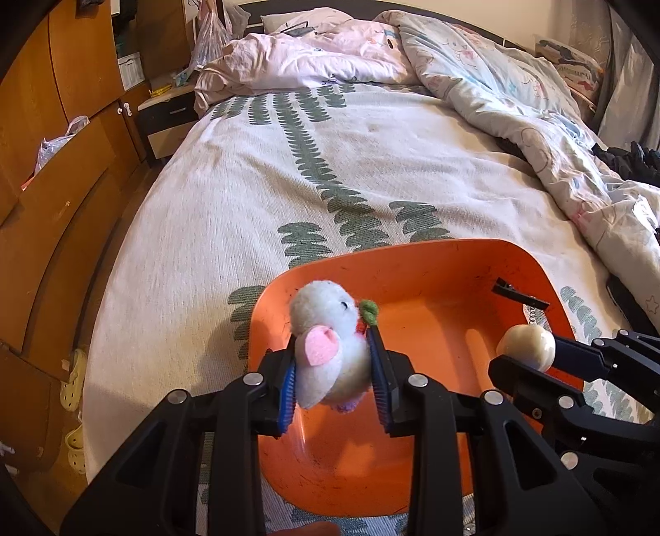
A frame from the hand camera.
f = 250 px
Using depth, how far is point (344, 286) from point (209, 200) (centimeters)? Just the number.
22.0
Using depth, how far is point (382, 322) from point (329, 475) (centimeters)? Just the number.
12.4
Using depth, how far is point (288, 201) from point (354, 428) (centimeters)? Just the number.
24.7
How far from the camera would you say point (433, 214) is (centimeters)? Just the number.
25.9
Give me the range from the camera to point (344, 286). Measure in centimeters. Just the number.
17.5
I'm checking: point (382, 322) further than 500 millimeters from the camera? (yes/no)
no
